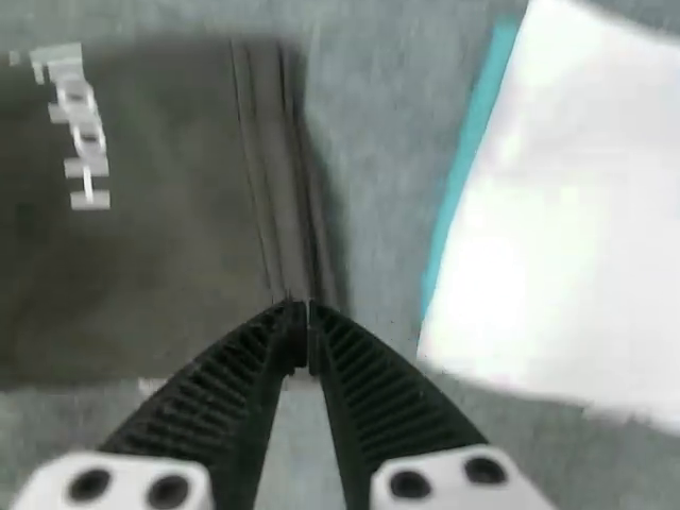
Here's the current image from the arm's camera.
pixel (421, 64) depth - 194 mm
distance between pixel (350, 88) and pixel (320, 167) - 34 mm
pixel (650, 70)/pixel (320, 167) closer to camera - Pixel (650, 70)
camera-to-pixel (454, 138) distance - 202 mm
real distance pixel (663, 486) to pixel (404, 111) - 243 mm
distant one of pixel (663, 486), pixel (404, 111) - Pixel (663, 486)
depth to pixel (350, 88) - 197 mm
